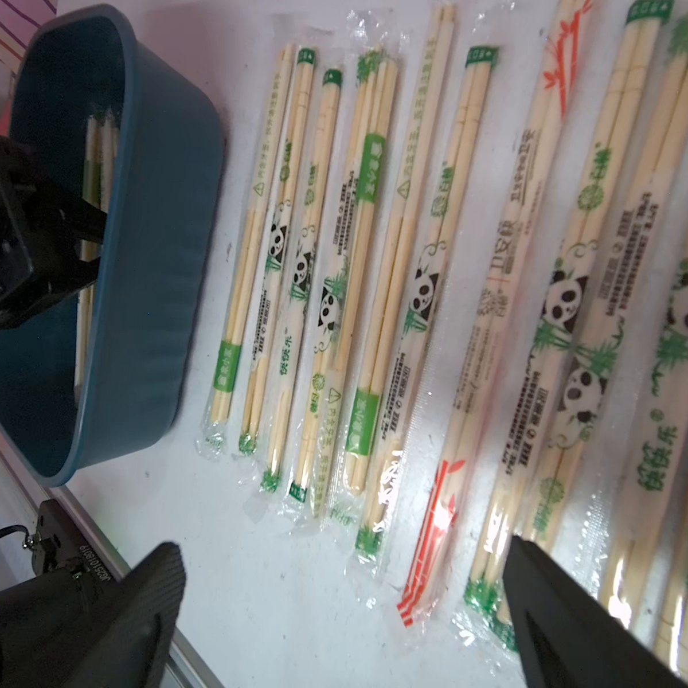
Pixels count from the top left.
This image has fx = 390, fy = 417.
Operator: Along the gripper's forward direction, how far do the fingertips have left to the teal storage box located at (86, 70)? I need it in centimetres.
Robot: The teal storage box located at (86, 70): 24.2 cm.
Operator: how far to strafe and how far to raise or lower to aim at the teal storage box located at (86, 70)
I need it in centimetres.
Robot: Jog 18.0 cm left and 12.5 cm up.
